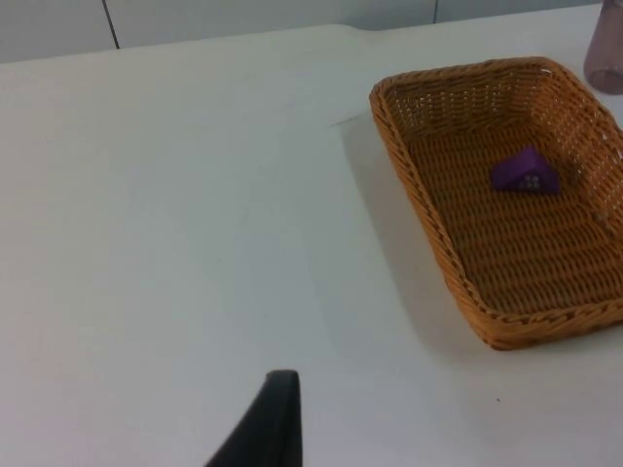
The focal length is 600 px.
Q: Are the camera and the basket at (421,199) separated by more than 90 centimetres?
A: No.
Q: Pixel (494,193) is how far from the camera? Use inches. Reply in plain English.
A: From the viewpoint of this photo, pixel (494,193) is 22.1 inches away.
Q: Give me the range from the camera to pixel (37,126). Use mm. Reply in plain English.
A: Pixel (37,126) lies at roughly 654 millimetres from the camera.
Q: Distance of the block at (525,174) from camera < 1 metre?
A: Yes.
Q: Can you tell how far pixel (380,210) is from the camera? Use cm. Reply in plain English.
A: Relative to the camera, pixel (380,210) sits at a depth of 56.1 centimetres.
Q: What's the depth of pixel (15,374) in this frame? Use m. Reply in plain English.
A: The camera is separated from pixel (15,374) by 0.453 metres.
